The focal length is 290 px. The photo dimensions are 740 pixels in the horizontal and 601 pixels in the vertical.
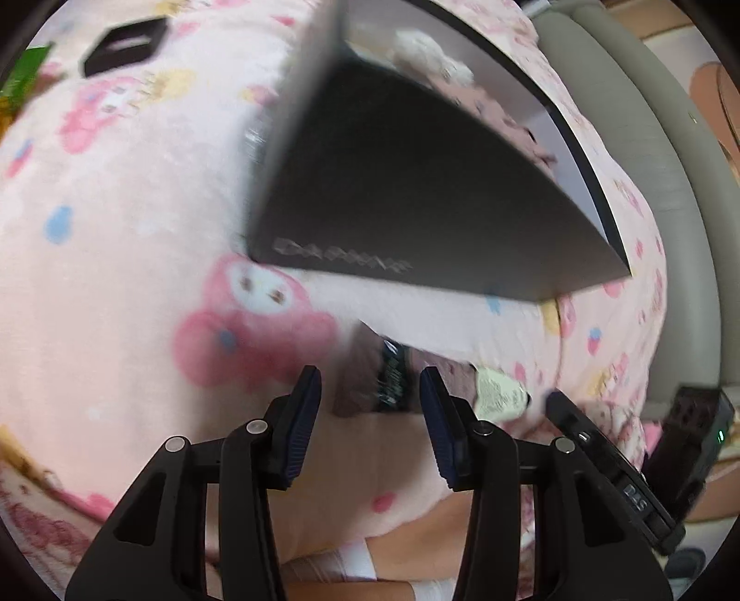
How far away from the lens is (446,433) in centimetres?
8.0

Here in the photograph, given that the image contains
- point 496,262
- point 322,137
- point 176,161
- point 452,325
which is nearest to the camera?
point 322,137

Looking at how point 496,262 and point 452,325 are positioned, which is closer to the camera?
point 496,262

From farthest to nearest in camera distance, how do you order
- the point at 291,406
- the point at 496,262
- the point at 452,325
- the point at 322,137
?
the point at 452,325, the point at 496,262, the point at 291,406, the point at 322,137

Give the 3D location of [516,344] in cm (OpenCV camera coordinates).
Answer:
(13.1, 3.8, 22.3)

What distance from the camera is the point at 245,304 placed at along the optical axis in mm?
120

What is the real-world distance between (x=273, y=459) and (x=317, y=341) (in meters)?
0.072

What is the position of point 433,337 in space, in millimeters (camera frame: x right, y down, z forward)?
(41, 23, 174)

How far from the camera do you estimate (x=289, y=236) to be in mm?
110

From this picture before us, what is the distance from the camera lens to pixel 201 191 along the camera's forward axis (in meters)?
0.115

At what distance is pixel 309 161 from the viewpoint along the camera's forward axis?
0.071 metres

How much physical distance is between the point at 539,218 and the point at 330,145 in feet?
0.295

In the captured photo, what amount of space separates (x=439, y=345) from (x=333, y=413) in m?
0.081

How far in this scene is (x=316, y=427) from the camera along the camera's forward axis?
0.125 metres

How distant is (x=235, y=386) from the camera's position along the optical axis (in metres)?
0.109

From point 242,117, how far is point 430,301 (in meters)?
0.166

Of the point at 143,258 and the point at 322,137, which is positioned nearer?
the point at 322,137

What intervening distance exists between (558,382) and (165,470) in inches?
13.14

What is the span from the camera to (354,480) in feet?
0.430

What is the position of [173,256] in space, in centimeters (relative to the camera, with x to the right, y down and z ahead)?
(-8.6, -2.0, 10.5)

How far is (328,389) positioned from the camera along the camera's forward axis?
5.21 inches

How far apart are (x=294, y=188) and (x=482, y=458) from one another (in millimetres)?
98
